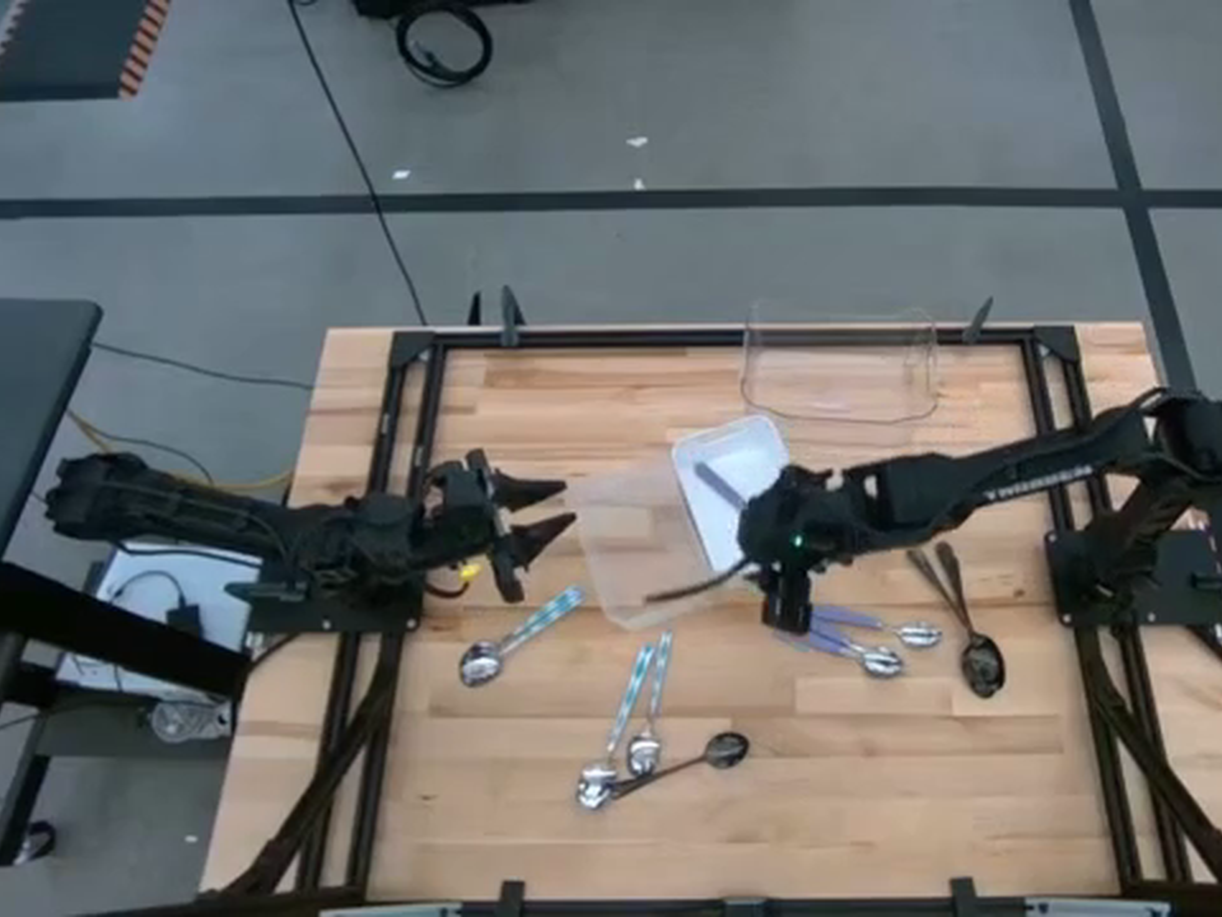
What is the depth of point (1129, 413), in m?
0.665
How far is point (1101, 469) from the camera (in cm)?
67.3
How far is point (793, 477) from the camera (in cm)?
88.4
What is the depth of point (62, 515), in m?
0.794
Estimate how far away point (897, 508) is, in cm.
72.0
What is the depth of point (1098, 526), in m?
0.906
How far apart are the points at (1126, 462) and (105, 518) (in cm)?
94.2
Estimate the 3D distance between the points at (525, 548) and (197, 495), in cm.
32.5
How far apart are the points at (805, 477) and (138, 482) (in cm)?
66.8
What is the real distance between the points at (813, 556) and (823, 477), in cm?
11.6
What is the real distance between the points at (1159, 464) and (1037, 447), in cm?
9.5
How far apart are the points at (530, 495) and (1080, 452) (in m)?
0.572
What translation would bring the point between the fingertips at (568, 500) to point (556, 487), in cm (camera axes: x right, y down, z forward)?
-1.6, -1.4, 1.1
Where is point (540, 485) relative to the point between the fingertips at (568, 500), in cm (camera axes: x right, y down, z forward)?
-3.2, -1.7, 0.1
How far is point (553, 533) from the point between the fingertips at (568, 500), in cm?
4.3
